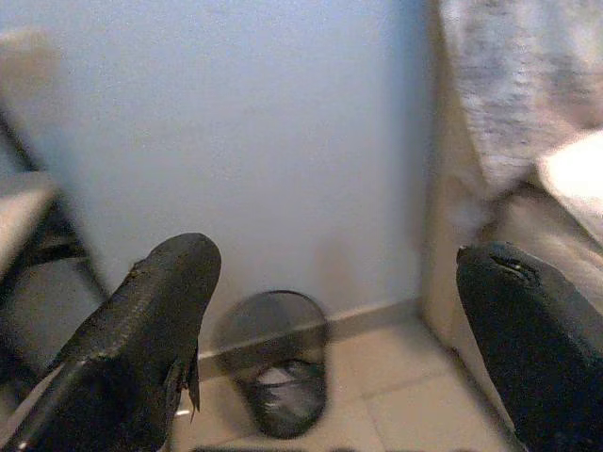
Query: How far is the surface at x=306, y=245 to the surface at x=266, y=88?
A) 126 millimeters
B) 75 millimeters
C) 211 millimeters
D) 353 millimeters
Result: D)
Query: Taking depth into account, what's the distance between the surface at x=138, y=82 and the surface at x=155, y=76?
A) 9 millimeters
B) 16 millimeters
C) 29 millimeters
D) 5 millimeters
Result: C)
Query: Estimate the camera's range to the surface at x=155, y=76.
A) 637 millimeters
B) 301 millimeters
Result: A)
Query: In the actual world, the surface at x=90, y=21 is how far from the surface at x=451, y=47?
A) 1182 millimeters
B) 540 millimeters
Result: B)
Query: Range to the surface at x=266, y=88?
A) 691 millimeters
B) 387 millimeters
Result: A)
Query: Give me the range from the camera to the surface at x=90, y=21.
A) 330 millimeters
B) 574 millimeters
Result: B)
